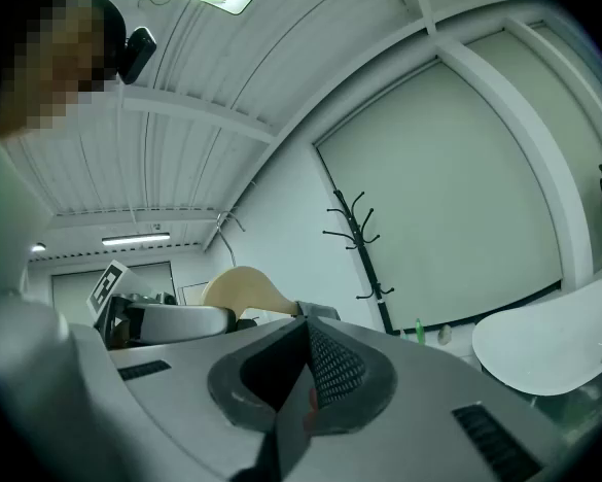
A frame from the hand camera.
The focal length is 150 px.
| point (186, 293) depth estimate (feet) | 10.6 |
| depth to point (389, 251) (feet) | 3.8 |
| closer: point (301, 136) or point (279, 259) | point (301, 136) |
| line length point (389, 251) to point (434, 269) (feet) | 1.2 |
